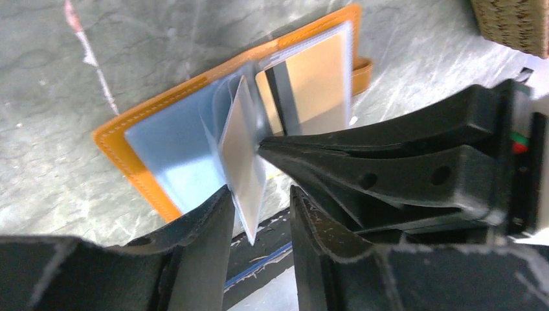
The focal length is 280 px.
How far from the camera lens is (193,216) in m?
0.097

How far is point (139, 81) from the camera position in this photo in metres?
0.124

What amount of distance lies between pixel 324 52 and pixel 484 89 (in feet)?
0.277

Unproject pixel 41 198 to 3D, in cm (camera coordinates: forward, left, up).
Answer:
(12.8, 10.8, -1.9)

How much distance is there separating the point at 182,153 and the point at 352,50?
12.5 centimetres

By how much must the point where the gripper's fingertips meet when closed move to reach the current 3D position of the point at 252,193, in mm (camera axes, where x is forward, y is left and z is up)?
(32, 7, -6)

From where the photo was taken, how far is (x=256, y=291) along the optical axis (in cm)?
33.6

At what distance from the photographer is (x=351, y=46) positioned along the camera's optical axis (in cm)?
17.9

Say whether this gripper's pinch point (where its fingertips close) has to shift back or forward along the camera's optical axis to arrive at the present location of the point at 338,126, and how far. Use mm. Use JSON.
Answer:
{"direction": "forward", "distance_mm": 59}

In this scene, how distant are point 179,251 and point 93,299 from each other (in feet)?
0.094

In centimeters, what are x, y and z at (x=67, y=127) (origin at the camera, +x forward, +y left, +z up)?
(11.8, 8.8, 1.2)

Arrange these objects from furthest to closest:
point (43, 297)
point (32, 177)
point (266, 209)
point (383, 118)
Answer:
point (383, 118), point (266, 209), point (32, 177), point (43, 297)

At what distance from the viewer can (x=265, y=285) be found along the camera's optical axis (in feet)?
1.110

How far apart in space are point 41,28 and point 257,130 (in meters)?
0.108

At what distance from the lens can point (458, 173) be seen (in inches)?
3.61

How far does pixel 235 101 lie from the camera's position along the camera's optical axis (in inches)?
5.50

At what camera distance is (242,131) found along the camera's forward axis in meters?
0.152

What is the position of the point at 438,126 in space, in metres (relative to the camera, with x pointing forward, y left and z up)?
(0.110, -0.066, 0.012)

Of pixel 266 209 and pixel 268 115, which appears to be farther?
pixel 266 209

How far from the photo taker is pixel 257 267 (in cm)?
29.5

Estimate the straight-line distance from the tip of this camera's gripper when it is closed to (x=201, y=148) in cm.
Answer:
4.4

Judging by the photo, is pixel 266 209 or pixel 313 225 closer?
pixel 313 225

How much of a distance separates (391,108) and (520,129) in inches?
7.09

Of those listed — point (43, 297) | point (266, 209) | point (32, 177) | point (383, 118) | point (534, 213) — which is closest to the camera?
point (43, 297)

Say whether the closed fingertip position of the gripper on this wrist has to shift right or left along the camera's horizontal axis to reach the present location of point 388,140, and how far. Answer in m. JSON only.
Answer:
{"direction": "right", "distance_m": 0.059}

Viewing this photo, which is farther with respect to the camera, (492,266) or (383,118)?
(383,118)

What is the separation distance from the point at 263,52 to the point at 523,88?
0.372 ft
